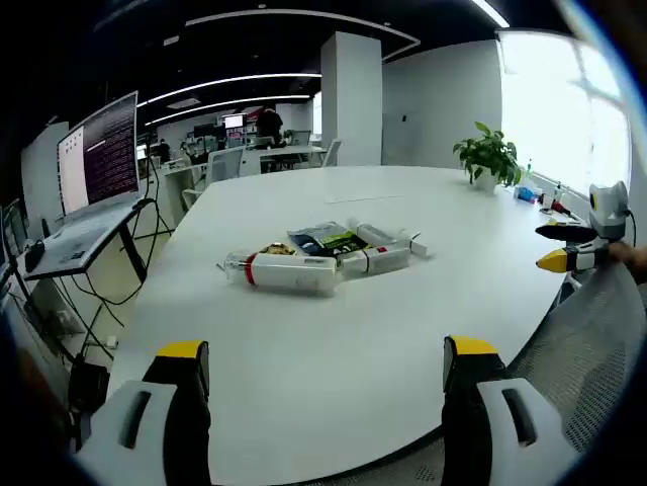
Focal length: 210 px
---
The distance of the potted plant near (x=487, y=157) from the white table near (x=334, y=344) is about 1058 millimetres.
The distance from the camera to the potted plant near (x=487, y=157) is 746 millimetres.
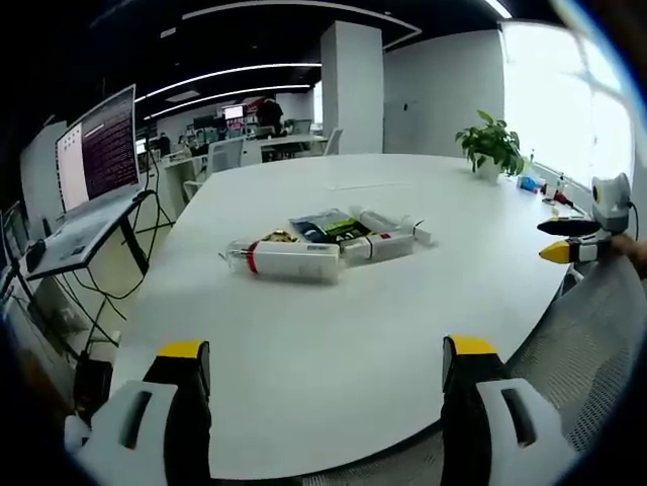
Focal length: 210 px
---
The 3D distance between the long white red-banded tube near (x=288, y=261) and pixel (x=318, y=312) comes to 81 millimetres.
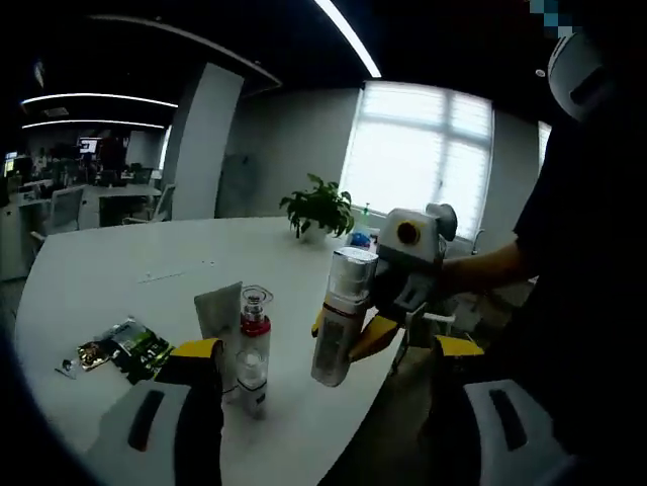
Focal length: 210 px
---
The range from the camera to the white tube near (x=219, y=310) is 182 millimetres.
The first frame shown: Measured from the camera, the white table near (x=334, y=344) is 219 millimetres away.
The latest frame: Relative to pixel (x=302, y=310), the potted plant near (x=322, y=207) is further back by 545 millimetres.
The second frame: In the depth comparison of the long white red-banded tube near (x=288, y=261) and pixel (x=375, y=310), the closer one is pixel (x=375, y=310).
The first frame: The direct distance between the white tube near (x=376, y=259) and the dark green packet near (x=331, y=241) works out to 113 millimetres.
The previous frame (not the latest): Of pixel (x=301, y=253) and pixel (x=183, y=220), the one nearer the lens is pixel (x=301, y=253).
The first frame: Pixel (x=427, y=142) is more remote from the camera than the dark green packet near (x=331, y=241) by 2363 millimetres.
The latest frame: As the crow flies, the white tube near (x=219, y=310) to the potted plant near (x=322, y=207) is 914 millimetres.
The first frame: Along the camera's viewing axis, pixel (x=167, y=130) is 4134 millimetres out.
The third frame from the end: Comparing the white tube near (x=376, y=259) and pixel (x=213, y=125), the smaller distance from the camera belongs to the white tube near (x=376, y=259).
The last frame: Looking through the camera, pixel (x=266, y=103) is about 3012 millimetres away.
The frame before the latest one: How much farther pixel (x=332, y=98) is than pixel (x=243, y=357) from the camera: 2392 millimetres.
